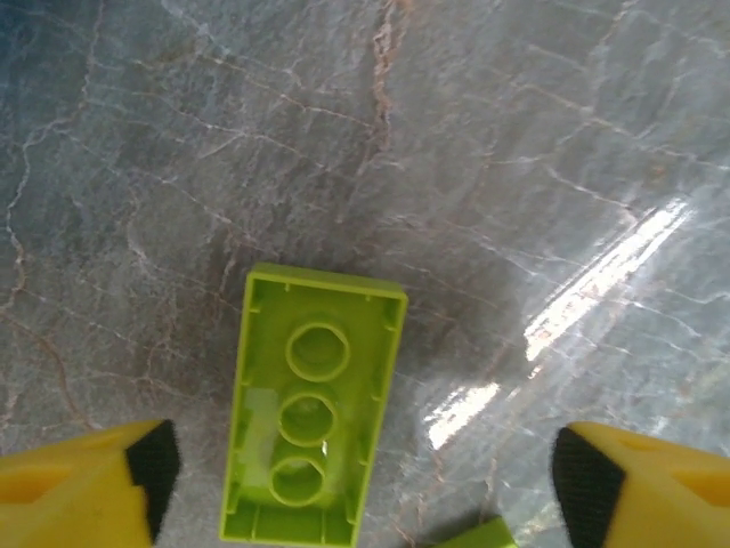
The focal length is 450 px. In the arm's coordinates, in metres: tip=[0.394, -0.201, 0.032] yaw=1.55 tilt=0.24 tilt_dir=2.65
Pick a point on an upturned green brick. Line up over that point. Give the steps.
Upturned green brick: pixel (310, 404)
Where the gripper would land: (362, 423)
Error right in the picture ≈ -0.011 m
Error up in the picture ≈ 0.003 m
Picture right, in the arm's axes = (cos(yaw), sin(yaw)) = (cos(1.55), sin(1.55)) = (0.021, 1.000)
Picture up, in the arm's axes = (-sin(yaw), cos(yaw)) = (-1.000, 0.021)
Move = error right · picture right + error up · picture up = -0.011 · (0.021, 1.000) + 0.003 · (-1.000, 0.021) = (-0.003, -0.011) m
Target = tip + move = (0.394, -0.201) + (-0.003, -0.011) = (0.391, -0.212) m
Length of the move = √((-0.003)² + (-0.011)²) = 0.011 m
Lined up before the move (within 0.02 m)? 0.011 < 0.02, so yes
